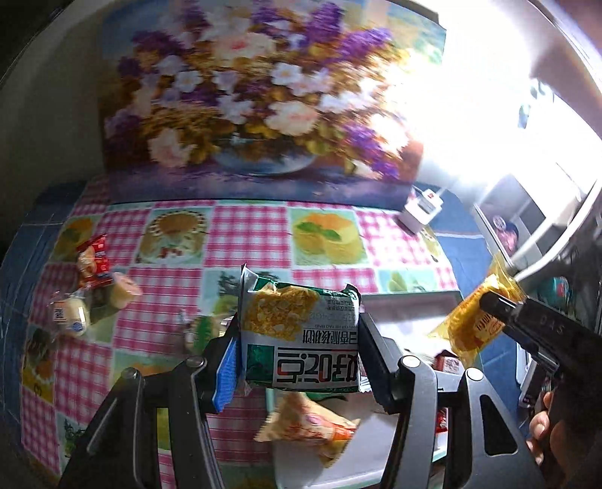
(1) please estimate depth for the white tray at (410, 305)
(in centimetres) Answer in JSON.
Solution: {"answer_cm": 30.1}
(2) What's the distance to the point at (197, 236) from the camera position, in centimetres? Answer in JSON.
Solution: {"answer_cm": 32.3}
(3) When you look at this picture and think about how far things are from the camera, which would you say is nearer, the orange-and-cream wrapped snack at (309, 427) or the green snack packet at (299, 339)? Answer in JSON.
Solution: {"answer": "green snack packet"}
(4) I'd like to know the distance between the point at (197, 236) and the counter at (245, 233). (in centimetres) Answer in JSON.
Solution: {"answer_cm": 7.4}
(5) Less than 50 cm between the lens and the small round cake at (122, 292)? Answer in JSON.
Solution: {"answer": true}
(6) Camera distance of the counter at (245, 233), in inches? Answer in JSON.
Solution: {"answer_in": 13.3}
